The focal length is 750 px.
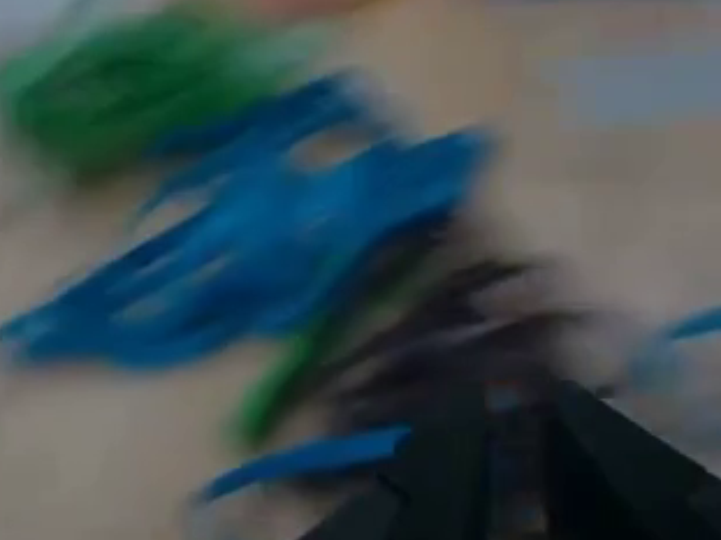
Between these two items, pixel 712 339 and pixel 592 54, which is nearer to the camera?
pixel 712 339

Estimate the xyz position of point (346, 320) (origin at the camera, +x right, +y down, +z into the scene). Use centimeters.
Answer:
(-0.3, 1.5, 21.5)

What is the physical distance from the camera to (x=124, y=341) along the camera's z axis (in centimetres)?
22.4

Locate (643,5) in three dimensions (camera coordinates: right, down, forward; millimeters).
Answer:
(113, -105, 288)

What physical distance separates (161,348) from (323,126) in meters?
0.10

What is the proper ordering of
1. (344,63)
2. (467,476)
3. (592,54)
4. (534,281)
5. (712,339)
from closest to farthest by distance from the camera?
(467,476), (712,339), (534,281), (592,54), (344,63)

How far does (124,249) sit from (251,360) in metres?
0.07

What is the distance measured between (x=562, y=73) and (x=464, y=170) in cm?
6.5

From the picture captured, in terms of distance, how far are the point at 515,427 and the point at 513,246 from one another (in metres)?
0.06

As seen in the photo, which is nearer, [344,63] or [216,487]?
[216,487]

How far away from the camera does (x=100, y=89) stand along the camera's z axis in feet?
0.86

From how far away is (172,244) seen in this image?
0.25 m

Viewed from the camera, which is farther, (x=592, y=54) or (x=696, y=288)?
(x=592, y=54)

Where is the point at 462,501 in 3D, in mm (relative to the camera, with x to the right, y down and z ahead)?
(10, 22, 69)

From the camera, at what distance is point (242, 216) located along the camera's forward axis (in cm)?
22.3

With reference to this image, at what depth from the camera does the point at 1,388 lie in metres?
0.24

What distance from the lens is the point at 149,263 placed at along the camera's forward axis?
0.781ft

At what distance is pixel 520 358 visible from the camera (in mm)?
199

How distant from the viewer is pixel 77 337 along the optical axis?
0.23 m

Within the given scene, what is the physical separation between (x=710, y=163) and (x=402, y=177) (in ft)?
0.33

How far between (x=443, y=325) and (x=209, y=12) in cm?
14.8

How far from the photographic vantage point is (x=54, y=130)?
26.2cm

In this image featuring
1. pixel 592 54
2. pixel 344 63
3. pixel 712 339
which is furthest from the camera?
pixel 344 63
